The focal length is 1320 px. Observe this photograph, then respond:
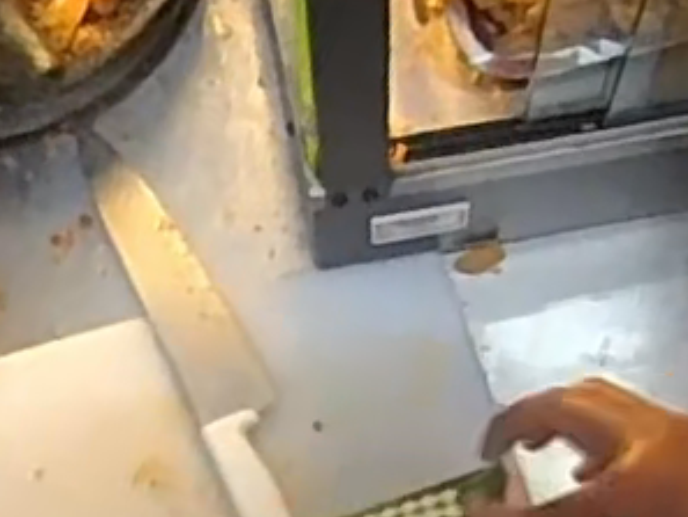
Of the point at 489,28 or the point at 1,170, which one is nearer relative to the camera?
the point at 489,28

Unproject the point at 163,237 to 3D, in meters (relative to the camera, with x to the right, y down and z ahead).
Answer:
(-0.117, -0.013, 0.875)

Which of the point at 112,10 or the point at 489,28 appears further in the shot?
the point at 112,10

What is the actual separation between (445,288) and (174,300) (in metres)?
0.174

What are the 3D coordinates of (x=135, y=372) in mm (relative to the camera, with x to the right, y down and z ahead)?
(-128, 71, 827)

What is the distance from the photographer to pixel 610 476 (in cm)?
51.6

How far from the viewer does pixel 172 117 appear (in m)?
0.905

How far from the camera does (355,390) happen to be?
83.1cm

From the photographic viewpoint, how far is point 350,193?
758mm

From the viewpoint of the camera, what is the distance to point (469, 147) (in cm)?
74.9

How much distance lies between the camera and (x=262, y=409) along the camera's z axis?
819mm

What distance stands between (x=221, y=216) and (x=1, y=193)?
0.494 feet

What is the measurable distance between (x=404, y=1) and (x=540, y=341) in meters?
0.233

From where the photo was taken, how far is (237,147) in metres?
0.899

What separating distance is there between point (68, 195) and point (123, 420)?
0.169 meters

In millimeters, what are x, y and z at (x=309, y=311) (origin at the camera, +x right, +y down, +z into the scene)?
(-22, 35, 854)

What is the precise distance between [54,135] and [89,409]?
0.204 meters

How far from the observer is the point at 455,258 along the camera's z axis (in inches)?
33.94

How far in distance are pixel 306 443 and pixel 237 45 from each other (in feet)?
0.988

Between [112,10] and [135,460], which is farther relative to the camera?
[112,10]

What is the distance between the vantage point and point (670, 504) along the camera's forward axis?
0.512 metres
